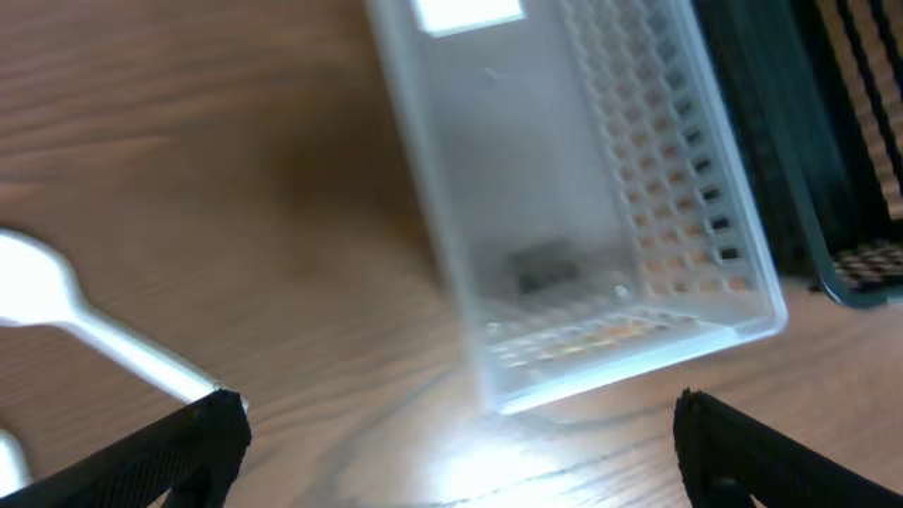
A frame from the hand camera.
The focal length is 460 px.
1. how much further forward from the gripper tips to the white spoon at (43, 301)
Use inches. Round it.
5 inches
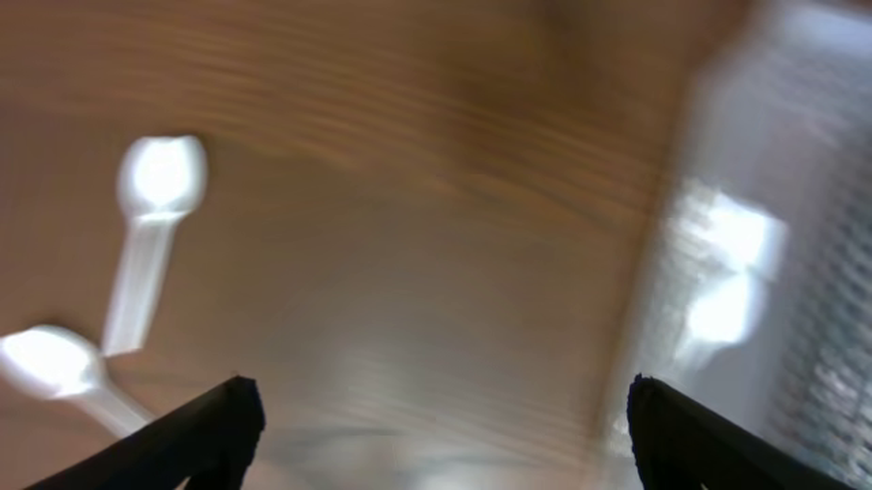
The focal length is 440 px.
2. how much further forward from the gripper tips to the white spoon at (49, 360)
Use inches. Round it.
8 inches
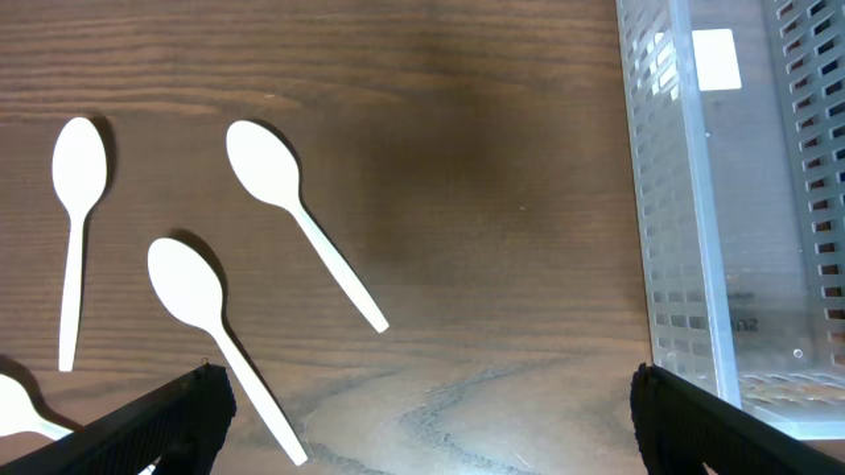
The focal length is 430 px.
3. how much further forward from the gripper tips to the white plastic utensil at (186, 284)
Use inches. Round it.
7 inches
